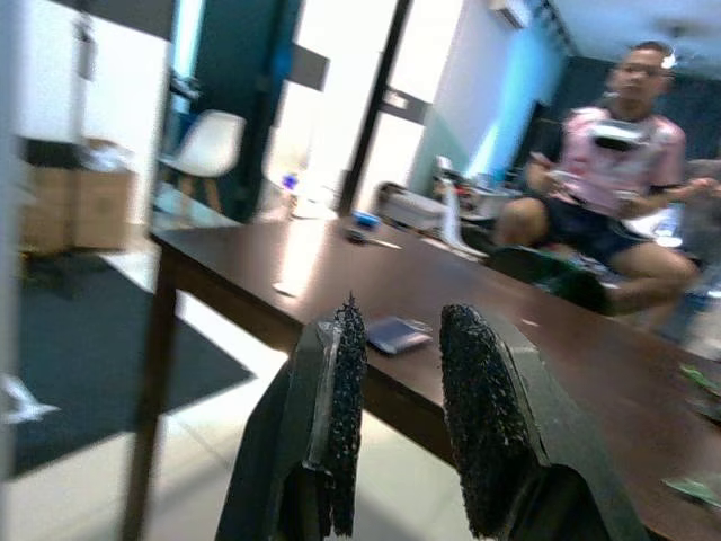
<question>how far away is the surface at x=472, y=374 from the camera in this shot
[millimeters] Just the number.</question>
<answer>89</answer>
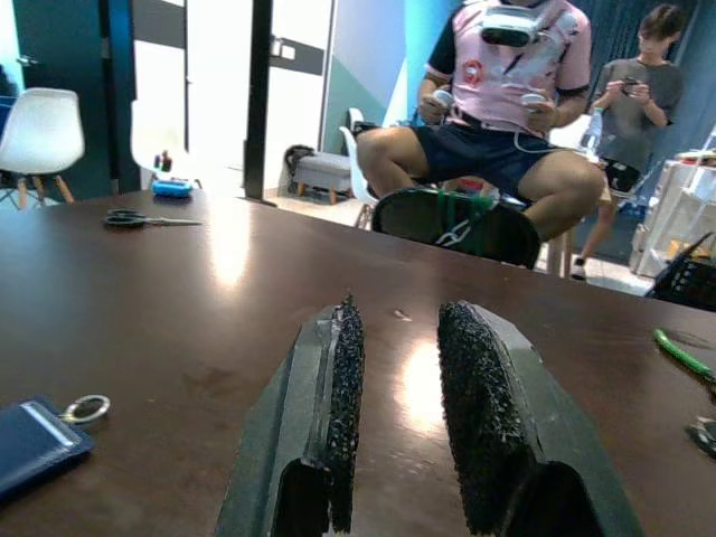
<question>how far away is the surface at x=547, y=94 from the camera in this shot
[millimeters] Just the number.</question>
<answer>1348</answer>
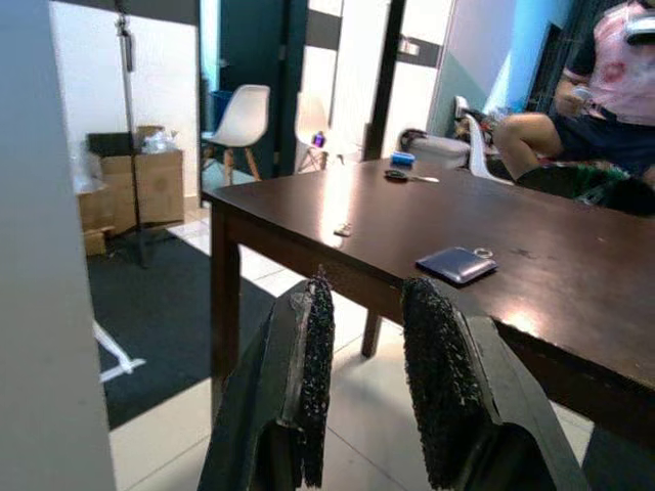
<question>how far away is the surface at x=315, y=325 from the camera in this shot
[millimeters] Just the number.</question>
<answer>89</answer>
